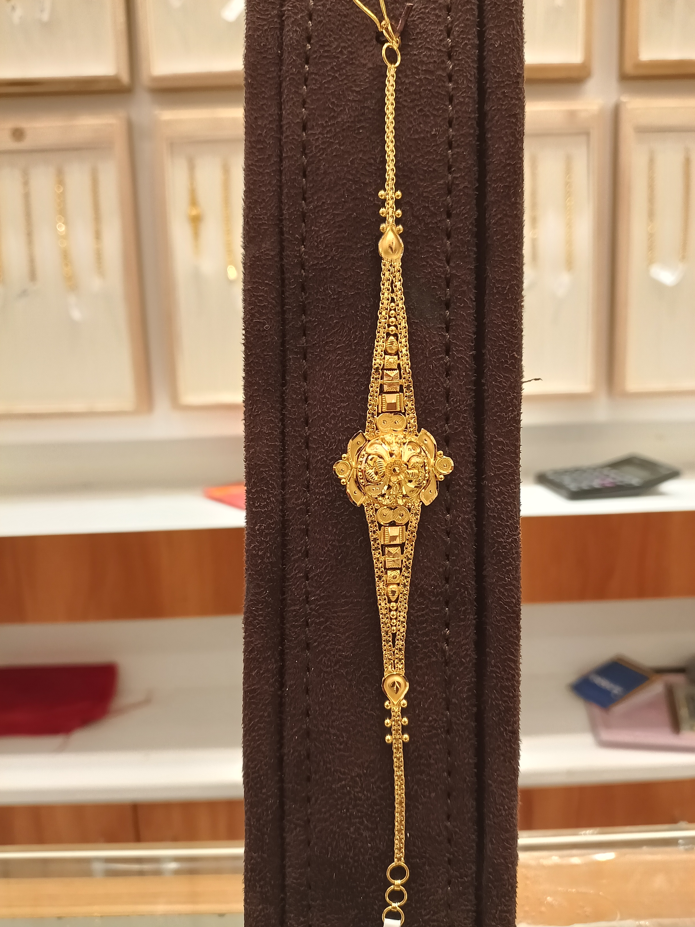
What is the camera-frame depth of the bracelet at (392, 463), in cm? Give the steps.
Opposite edges: (358, 2), (398, 924)
Real size across the line of sight ≈ 19.4 cm
Size in pixels = sqrt((398 - 358)^2 + (924 - 2)^2) = 923 px
Focal length ≈ 720 px
Depth = focal length * real size / size in pixels = 720 * 19.4 / 923 = 15.1 cm
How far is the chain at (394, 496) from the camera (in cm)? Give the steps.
Opposite edges: (383, 0), (383, 924)
Real size across the line of sight ≈ 19.5 cm
Size in pixels = 924 - 0 = 924 px
Depth = focal length * real size / size in pixels = 720 * 19.5 / 924 = 15.2 cm
